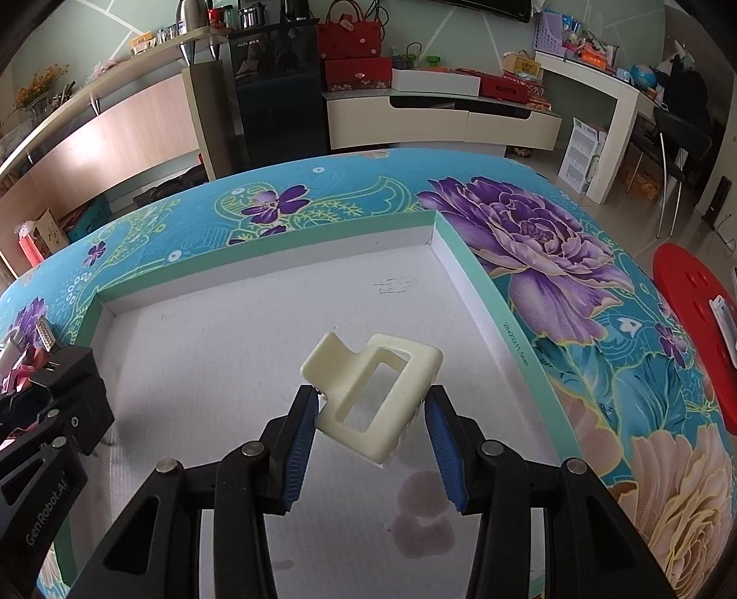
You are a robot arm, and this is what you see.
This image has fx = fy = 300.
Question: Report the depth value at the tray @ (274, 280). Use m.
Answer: About 0.205 m.

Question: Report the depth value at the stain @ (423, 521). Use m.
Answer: About 0.104 m.

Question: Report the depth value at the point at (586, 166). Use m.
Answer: About 1.133 m.

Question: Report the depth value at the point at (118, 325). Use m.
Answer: About 0.182 m.

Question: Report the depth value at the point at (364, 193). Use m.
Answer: About 0.272 m.

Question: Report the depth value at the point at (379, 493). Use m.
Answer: About 0.114 m.

